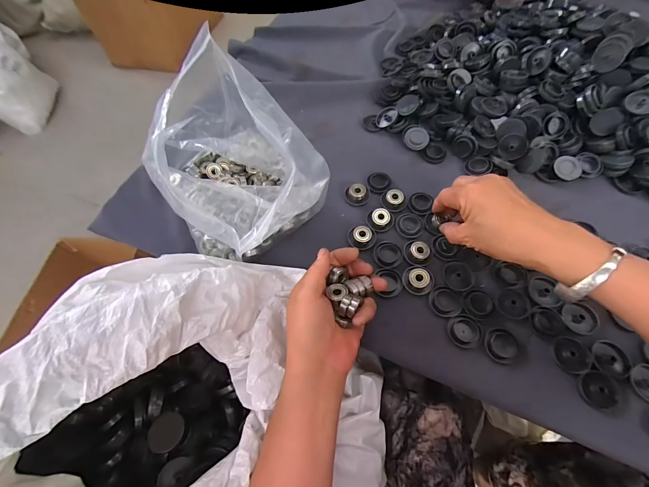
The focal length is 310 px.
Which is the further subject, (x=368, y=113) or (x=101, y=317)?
(x=368, y=113)

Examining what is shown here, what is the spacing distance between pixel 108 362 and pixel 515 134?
492mm

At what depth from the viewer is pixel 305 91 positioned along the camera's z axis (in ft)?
1.63

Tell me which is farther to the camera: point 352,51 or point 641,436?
point 352,51

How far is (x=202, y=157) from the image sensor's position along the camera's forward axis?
43.6 centimetres

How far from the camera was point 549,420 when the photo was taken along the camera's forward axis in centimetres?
28.4

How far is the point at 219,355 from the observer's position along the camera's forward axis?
1.005 ft

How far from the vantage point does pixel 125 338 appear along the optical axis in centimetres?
22.5

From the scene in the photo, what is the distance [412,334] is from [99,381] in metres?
0.28

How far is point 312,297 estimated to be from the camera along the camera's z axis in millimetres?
276

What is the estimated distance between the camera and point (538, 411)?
0.942 ft

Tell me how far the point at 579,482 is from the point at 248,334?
414mm

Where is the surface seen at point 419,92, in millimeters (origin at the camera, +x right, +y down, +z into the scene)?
(140, -221, 457)

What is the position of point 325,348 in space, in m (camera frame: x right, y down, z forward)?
(0.001, 0.090, 0.267)

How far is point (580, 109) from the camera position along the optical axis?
1.302ft

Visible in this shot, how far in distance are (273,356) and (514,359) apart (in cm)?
23.5

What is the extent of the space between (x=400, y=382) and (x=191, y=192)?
328 millimetres

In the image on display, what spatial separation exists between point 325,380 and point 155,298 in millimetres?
154

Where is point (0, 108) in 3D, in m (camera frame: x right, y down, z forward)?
(-1.330, -0.551, 1.278)

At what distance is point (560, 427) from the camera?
0.925 feet

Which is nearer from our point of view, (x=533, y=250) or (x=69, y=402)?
(x=69, y=402)

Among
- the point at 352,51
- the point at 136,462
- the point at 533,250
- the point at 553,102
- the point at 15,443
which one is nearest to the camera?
the point at 15,443

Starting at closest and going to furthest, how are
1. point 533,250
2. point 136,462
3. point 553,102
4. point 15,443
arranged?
point 15,443 < point 533,250 < point 136,462 < point 553,102
